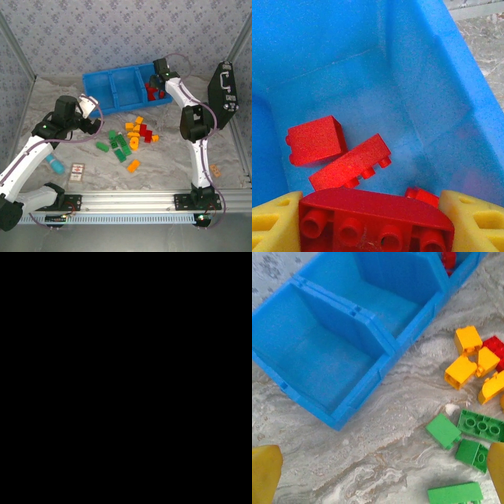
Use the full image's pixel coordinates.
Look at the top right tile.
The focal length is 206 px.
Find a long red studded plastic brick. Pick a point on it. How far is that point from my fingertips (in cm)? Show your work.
Where the fingertips would meet: pixel (373, 203), depth ≈ 9.3 cm
Long red studded plastic brick: pixel (375, 210), depth ≈ 7.1 cm
Forward = object depth - fingertip depth = 7.1 - 9.3 = -2.2 cm
Right of the fingertips ≈ 0.1 cm
Down from the fingertips ≈ -0.6 cm
Distance = √(forward² + right² + down²) = √((-2.2)² + 0.1² + (-0.6)²) = 2.3 cm
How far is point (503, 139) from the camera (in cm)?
7.7
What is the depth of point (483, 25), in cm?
21.0
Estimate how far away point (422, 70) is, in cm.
12.2
